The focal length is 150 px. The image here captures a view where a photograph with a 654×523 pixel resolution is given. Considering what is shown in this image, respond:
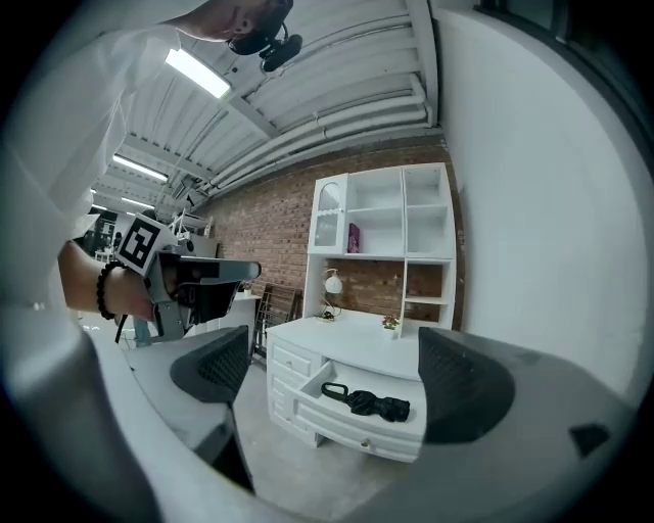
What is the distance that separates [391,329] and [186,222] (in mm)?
3865

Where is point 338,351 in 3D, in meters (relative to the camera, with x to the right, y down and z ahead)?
(0.048, 0.461, 0.697)

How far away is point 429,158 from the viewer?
115.3cm

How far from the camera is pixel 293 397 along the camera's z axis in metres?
0.412

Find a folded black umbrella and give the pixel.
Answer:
[367,402]

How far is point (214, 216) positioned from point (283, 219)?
2316mm

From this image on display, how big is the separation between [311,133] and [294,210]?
925 mm

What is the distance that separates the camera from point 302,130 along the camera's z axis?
4.381 ft

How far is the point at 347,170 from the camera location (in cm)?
153.3

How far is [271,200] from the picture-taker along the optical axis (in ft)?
6.672

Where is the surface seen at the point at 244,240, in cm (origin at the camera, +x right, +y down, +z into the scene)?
(-129.8, -28.1, 220.3)

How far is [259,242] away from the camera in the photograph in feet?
6.663

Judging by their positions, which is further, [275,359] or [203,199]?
[203,199]

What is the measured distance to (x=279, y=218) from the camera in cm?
190.1

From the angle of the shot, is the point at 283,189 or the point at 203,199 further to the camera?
the point at 203,199

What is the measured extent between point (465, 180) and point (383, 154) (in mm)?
841

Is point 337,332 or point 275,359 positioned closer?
point 275,359

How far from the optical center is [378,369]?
1.814ft
